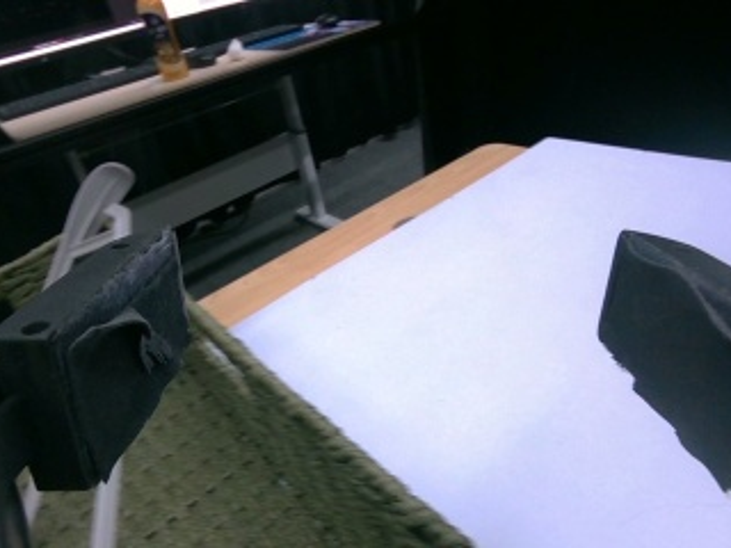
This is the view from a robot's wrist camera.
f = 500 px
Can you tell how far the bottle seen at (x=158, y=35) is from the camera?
The z-distance from the camera to the bottle seen at (x=158, y=35) is 115.0 cm.

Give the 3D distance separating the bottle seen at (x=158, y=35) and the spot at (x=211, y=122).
The distance of the bottle seen at (x=158, y=35) from the spot at (x=211, y=122) is about 58.7 cm.

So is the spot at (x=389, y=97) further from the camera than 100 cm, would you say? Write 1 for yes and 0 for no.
1

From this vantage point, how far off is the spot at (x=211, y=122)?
In camera coordinates, the spot at (x=211, y=122) has a depth of 173.4 cm.

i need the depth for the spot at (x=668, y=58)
The z-distance from the camera to the spot at (x=668, y=58) is 90.9 cm.

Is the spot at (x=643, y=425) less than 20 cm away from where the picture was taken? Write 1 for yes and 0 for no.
0

